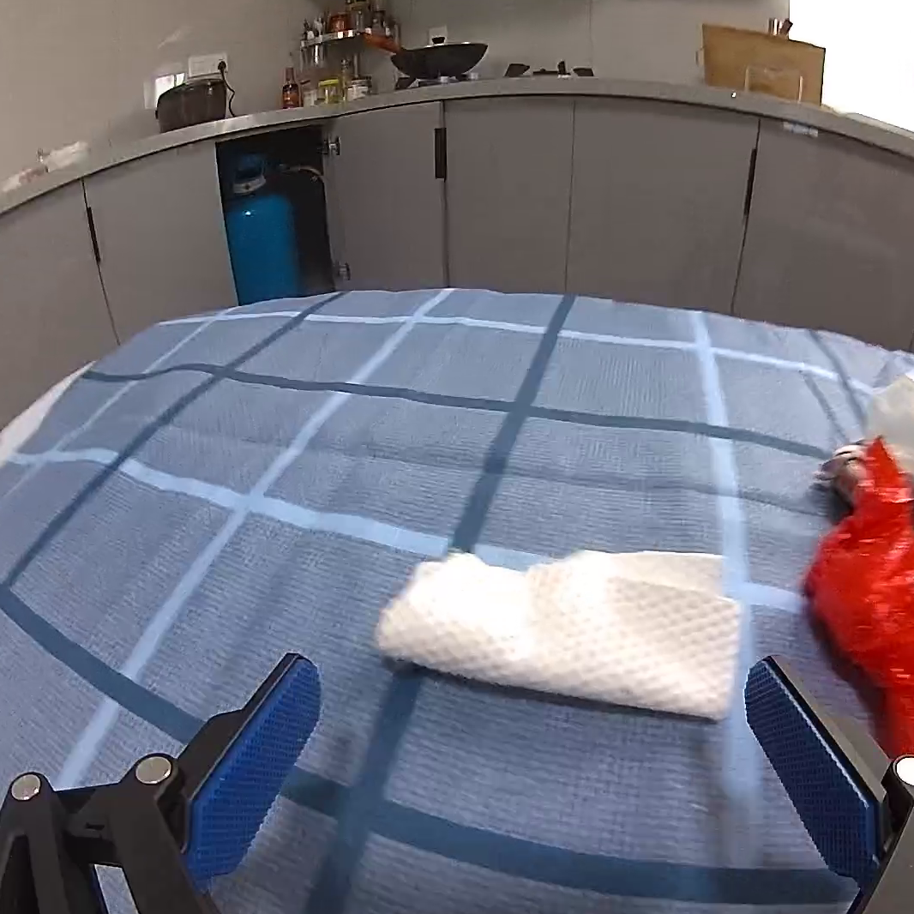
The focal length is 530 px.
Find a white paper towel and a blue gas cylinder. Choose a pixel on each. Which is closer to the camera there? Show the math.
White paper towel: at (617, 628), depth ≈ 15.3 cm
Blue gas cylinder: at (261, 230), depth ≈ 132.6 cm
Depths: 15.3 < 132.6
Answer: white paper towel
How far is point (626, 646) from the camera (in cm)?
15.0
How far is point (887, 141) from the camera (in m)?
0.67
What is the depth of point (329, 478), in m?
0.23
